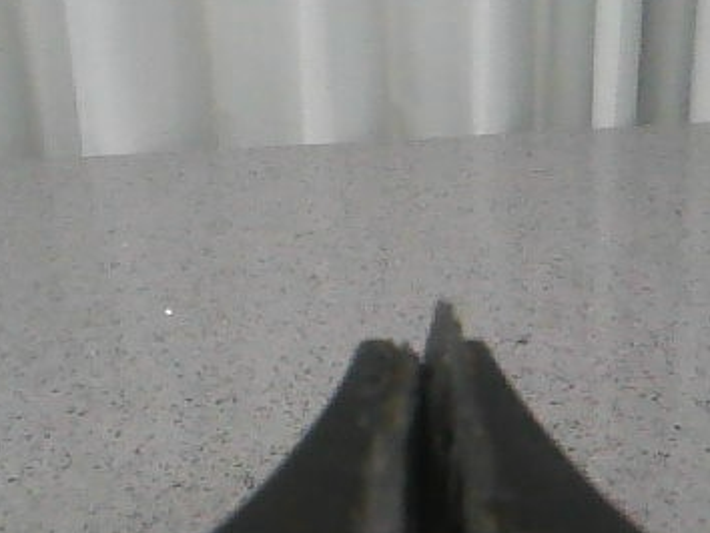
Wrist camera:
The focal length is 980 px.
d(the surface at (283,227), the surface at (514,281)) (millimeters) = 166
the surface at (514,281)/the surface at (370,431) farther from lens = surface at (514,281)
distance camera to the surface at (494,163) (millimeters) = 733
